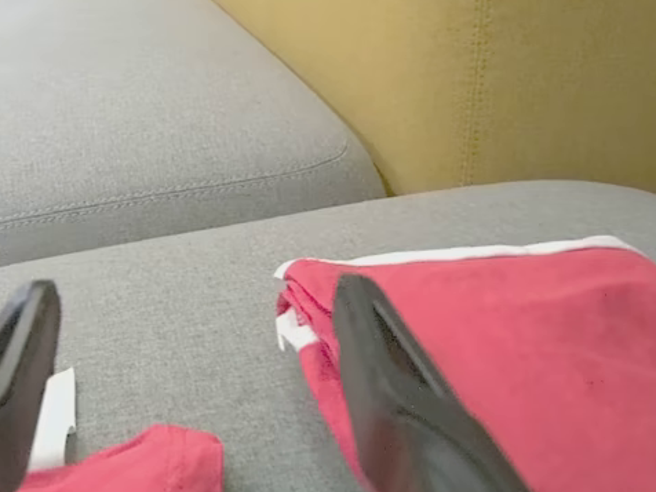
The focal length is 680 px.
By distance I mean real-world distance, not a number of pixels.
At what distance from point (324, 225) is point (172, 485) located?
21.1 cm

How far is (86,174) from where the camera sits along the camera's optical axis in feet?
1.746

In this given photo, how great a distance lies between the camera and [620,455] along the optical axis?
19.4cm

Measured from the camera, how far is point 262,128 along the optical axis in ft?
1.985

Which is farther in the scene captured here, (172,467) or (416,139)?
(416,139)

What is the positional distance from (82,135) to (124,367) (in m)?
0.363

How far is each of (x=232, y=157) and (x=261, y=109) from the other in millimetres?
93

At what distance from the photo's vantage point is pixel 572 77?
0.533 meters

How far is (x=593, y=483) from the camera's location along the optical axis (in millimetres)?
184

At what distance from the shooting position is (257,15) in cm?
104.9

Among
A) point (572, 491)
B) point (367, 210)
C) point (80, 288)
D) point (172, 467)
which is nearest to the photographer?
point (572, 491)

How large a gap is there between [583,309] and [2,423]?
206mm

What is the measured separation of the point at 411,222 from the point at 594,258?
0.406ft

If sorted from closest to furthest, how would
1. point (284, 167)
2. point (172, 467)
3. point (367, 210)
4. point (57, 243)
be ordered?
1. point (172, 467)
2. point (367, 210)
3. point (57, 243)
4. point (284, 167)

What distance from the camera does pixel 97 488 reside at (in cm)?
20.4

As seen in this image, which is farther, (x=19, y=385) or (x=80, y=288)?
(x=80, y=288)

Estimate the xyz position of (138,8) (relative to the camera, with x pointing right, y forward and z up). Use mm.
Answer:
(-301, 1054, 382)

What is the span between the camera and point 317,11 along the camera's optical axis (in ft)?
2.494

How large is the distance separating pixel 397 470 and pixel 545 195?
1.237ft

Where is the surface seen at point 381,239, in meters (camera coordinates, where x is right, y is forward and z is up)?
(0.027, 0.377, 0.004)

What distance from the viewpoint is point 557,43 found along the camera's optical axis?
518 mm

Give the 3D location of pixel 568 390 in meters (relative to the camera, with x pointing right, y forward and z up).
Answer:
(0.067, 0.210, -0.041)

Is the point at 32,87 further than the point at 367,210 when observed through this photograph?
Yes
